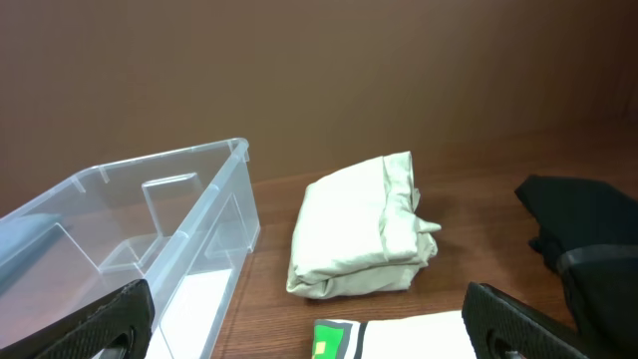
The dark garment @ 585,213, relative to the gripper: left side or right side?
right
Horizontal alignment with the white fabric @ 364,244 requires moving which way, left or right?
right
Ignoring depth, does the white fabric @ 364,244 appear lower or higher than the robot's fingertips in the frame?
higher
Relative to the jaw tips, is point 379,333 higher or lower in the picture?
lower
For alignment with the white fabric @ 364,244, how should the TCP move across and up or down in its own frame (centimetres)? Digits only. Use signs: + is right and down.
[4.5, 11.4]
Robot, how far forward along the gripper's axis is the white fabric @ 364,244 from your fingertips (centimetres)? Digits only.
18.3
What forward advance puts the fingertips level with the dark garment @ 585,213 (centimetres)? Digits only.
18.4
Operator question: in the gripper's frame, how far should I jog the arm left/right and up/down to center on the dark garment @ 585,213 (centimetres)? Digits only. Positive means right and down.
[24.6, 8.0]
